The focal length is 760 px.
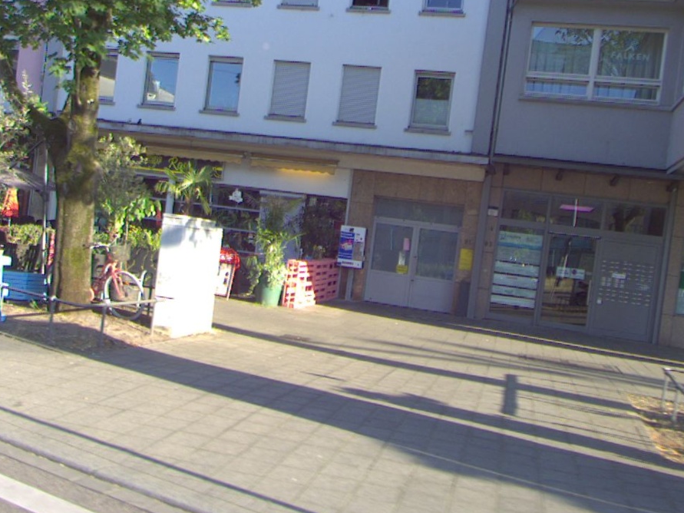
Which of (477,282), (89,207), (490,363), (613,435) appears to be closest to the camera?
(613,435)

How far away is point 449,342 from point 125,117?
1240 centimetres

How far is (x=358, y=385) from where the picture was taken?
8.55 meters

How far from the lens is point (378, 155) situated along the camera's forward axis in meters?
18.9

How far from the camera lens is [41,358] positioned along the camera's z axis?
7.68 m

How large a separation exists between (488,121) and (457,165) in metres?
1.38

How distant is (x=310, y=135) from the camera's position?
806 inches

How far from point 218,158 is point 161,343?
1153 centimetres

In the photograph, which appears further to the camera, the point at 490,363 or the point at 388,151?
the point at 388,151

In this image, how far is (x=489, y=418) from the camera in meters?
7.65

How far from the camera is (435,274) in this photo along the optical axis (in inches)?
790

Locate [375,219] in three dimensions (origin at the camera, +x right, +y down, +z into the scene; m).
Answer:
(0.90, -0.95, 20.42)

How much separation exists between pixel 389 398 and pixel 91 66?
5826 mm

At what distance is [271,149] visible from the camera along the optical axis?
20451 millimetres

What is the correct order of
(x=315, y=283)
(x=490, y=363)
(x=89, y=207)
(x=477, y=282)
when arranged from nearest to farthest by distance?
1. (x=89, y=207)
2. (x=490, y=363)
3. (x=315, y=283)
4. (x=477, y=282)

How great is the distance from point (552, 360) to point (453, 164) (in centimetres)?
690

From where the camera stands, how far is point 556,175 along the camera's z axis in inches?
752

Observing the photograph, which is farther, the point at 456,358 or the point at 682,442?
the point at 456,358

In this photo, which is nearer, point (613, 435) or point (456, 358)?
point (613, 435)

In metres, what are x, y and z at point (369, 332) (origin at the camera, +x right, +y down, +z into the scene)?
(0.51, 1.38, 14.35)

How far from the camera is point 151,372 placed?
769 centimetres

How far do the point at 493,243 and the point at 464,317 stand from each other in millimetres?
1936

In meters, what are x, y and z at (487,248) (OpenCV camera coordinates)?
(3.68, -0.20, 19.42)
